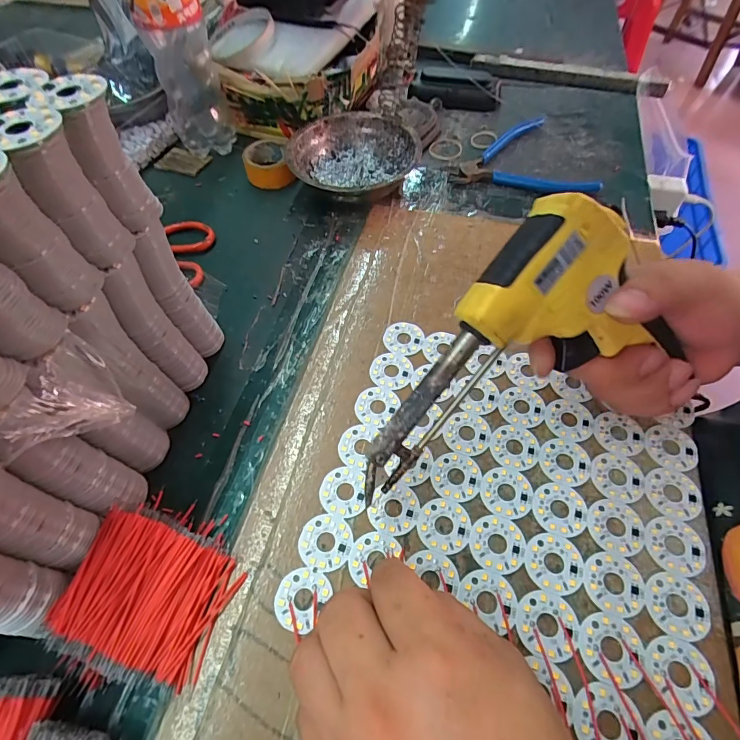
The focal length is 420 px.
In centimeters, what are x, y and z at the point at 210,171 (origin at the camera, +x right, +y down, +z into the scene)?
(-17.4, -21.8, 46.1)

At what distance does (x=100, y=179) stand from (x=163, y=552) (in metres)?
0.195

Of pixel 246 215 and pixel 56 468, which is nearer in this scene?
pixel 56 468

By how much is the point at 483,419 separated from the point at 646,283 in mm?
121

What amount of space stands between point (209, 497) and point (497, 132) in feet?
1.593

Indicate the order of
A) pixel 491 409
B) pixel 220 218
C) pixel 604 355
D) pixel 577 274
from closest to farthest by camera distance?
pixel 577 274
pixel 604 355
pixel 491 409
pixel 220 218

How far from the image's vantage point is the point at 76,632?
0.657 feet

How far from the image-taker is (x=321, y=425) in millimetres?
284

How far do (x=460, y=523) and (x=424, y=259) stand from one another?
225 mm

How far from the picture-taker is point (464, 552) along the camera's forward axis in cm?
23.6

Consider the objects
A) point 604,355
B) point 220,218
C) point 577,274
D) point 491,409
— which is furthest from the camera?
point 220,218

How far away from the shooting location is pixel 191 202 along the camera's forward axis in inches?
16.92

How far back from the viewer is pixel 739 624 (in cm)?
20.1

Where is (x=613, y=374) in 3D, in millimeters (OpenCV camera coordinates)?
(136, 3, 235)

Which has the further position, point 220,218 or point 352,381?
point 220,218

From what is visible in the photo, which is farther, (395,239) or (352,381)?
(395,239)

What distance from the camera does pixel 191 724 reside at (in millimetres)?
200

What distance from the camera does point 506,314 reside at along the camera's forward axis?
203mm

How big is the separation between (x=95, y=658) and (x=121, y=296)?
183 millimetres

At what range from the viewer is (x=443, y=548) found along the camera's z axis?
23.7 cm

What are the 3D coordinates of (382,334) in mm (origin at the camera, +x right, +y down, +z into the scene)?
(10, -27, 325)

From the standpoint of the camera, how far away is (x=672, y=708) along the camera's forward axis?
195 mm

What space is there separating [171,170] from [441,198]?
296 mm
